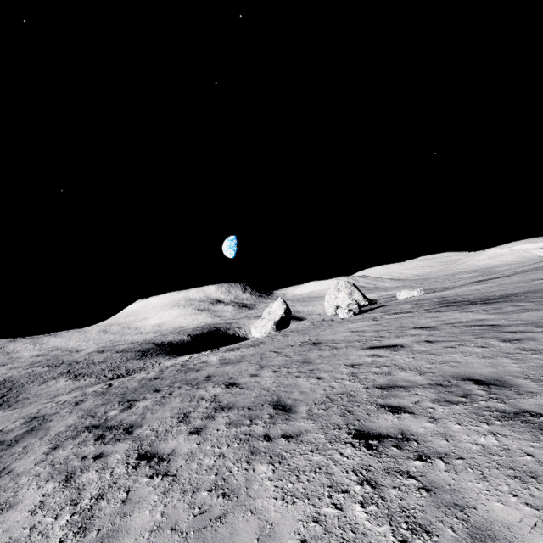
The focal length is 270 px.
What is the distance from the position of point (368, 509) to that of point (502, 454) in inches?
72.7

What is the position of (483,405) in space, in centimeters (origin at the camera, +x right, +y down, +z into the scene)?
(348, 221, 447)

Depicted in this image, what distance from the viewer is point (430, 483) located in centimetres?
314

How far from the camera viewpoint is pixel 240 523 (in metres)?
3.15

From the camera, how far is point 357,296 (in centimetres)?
4288

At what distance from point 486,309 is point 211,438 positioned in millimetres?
13339

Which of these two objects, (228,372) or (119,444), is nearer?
(119,444)

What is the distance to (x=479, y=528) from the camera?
2518 mm

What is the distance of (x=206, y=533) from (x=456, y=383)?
512cm

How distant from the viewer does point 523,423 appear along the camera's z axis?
3795 millimetres

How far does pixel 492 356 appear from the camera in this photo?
647 centimetres

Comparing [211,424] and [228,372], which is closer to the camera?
[211,424]

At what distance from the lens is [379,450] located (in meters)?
3.89

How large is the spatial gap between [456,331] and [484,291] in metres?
14.5

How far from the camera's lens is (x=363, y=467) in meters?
3.61

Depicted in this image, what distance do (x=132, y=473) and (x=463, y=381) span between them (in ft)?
21.3

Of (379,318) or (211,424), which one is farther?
(379,318)

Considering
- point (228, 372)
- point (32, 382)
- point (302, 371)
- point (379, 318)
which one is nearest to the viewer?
point (302, 371)

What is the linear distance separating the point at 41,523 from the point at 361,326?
15011mm

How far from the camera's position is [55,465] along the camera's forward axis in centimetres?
580

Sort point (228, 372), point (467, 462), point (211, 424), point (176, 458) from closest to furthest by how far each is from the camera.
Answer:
1. point (467, 462)
2. point (176, 458)
3. point (211, 424)
4. point (228, 372)

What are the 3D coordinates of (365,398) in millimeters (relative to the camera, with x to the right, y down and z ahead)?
(1984, 2685, 5746)

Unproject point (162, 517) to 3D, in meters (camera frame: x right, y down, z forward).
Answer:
(-1.39, 3.15, 3.46)
